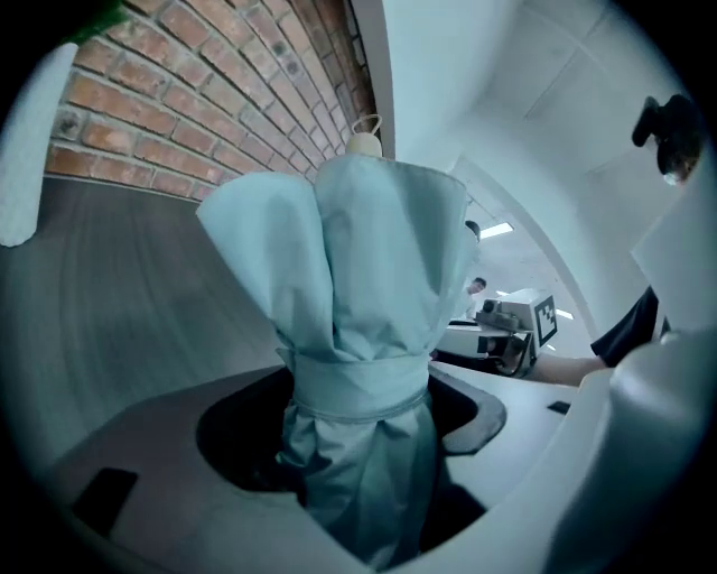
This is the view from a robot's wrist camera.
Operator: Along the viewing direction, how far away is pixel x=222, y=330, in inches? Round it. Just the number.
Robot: 7
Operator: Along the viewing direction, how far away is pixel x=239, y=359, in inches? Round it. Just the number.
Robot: 6
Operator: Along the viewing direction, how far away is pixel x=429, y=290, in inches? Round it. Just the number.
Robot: 3
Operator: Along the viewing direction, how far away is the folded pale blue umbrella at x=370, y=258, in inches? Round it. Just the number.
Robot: 3
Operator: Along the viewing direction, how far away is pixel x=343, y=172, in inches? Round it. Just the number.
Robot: 3
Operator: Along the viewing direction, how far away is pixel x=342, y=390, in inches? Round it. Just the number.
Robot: 3
